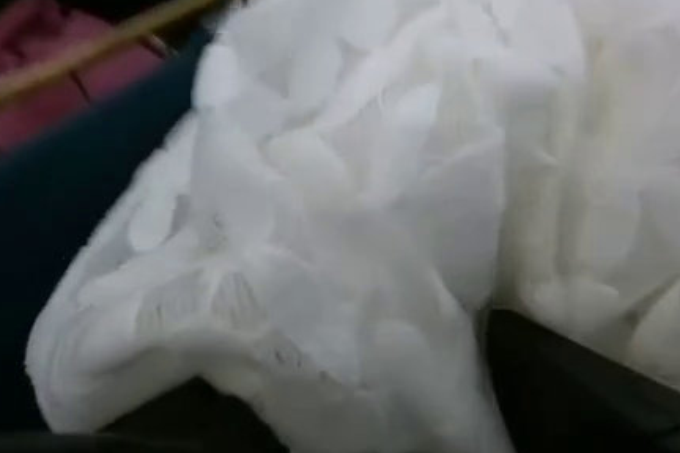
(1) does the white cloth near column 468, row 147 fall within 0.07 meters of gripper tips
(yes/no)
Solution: Yes.
